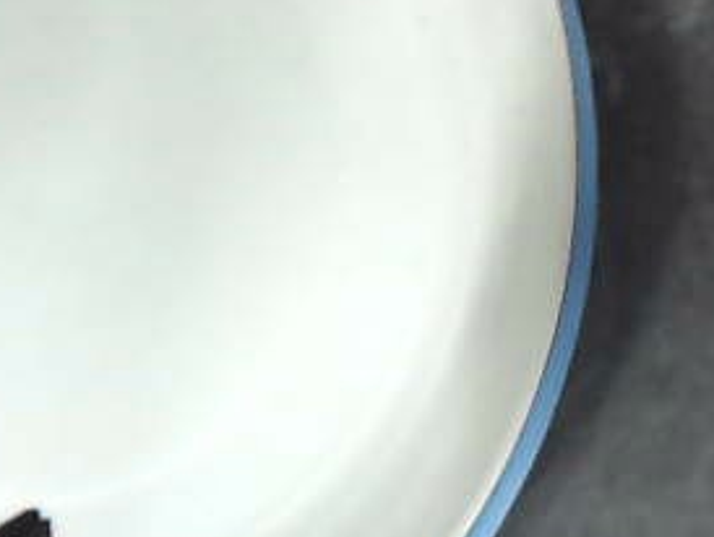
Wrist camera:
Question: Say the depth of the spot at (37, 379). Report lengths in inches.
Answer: 8.7 in.

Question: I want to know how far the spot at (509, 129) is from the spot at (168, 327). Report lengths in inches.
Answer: 2.9 in.

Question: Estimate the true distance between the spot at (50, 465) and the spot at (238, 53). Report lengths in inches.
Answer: 3.3 in.

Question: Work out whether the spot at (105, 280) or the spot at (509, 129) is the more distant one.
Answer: The spot at (105, 280).

